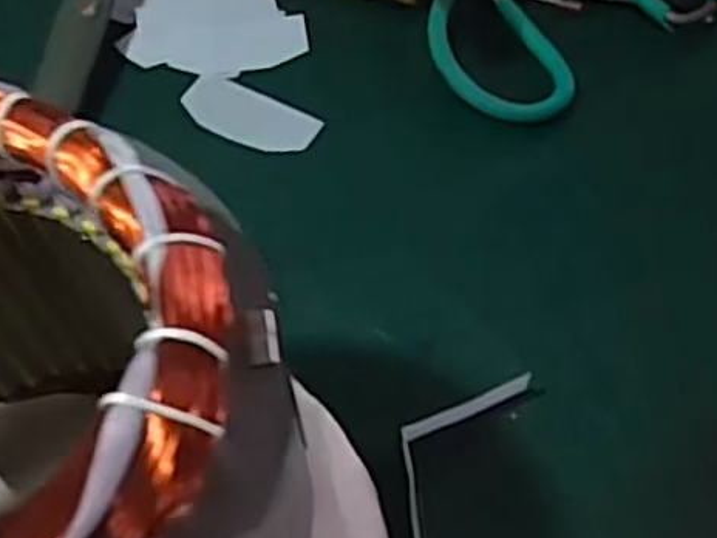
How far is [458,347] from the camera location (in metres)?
0.379

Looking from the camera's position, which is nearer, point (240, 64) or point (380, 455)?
point (380, 455)

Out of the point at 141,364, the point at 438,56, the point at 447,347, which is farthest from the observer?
the point at 438,56

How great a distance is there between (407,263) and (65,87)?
7.37 inches

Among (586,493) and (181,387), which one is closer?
(181,387)

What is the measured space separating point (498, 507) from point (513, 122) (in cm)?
18.3

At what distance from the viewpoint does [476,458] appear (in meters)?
0.349

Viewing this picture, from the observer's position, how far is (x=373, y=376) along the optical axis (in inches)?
14.50

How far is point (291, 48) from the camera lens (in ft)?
1.564

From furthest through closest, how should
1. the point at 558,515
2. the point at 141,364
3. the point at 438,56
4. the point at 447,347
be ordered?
the point at 438,56
the point at 447,347
the point at 558,515
the point at 141,364

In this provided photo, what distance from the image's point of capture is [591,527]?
1.101 feet

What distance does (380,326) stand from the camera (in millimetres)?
384

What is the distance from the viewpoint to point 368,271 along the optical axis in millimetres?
401

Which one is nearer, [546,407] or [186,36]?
[546,407]

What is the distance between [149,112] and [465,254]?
0.562 ft

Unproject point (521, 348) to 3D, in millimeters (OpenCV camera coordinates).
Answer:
(67, 33, 376)

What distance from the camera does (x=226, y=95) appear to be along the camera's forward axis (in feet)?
1.519

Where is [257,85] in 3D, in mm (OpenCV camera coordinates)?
(-50, -90, 466)

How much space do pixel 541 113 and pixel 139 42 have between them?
0.206m

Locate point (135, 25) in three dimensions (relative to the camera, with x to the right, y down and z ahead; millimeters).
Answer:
(-114, -125, 489)

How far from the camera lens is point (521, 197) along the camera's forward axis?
411mm

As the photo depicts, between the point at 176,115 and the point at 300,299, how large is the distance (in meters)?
0.123

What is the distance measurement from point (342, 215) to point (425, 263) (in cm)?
4.6
